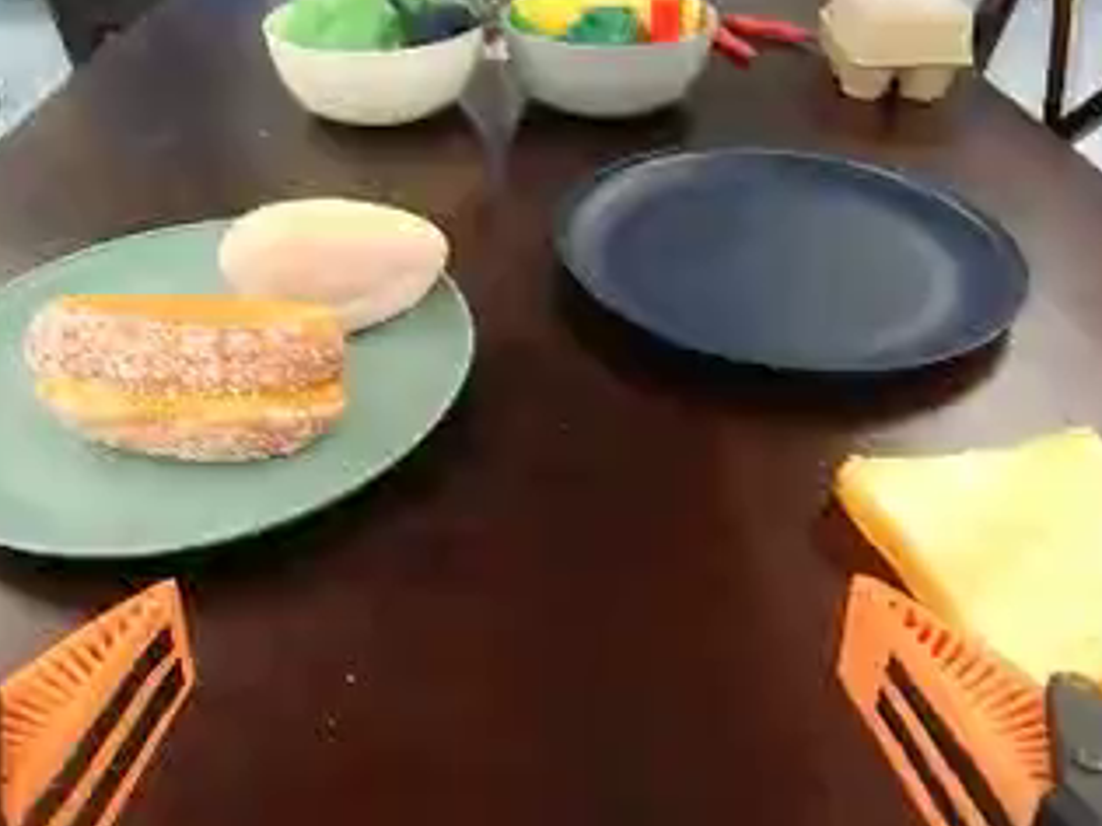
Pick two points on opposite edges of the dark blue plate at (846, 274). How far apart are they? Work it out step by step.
Real span ≈ 24.6 cm
Edge pixels: (565, 218), (1021, 309)
Apparent span = √((1021 − 565)² + (309 − 218)²) = 465 px
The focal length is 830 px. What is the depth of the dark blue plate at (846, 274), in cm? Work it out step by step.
Depth = focal length × real span / apparent span = 830 × 24.6 / 465 = 43.9 cm
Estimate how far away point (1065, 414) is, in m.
0.378
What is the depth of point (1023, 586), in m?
0.279
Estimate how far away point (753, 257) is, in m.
0.476
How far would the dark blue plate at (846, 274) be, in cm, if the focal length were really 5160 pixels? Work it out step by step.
Depth = focal length × real span / apparent span = 5160 × 24.6 / 465 = 273.0 cm
